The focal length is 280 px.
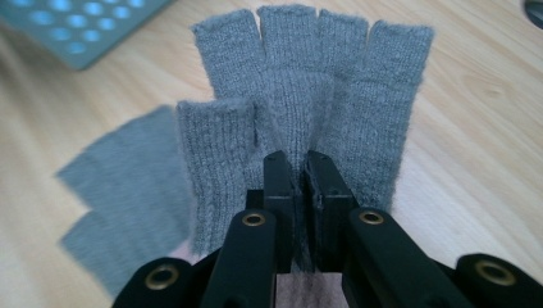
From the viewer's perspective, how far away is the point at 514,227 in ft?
0.593

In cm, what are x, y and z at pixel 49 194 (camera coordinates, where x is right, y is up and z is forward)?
(-16.4, -3.0, 20.5)

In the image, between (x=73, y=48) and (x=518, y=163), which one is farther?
(x=73, y=48)

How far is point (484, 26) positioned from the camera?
227 mm

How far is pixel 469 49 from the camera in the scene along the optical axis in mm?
221

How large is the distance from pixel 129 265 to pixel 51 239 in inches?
2.43

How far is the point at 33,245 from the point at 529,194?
1.124ft

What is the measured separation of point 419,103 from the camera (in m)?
0.210

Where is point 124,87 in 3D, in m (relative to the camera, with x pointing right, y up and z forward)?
(-0.121, 0.054, 0.229)

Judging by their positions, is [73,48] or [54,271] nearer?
[54,271]

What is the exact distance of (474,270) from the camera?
0.175ft

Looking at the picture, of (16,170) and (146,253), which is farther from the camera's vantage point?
(16,170)

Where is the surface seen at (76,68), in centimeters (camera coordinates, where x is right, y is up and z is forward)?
(-16.4, 7.1, 23.2)

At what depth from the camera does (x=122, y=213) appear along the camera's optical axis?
19.8cm

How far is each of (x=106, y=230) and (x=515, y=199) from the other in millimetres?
281

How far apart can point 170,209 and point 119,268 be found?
50mm

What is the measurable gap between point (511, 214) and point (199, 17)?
0.282 metres

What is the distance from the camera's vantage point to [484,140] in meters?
0.198

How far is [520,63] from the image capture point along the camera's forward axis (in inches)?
8.47

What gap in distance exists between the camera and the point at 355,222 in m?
0.067
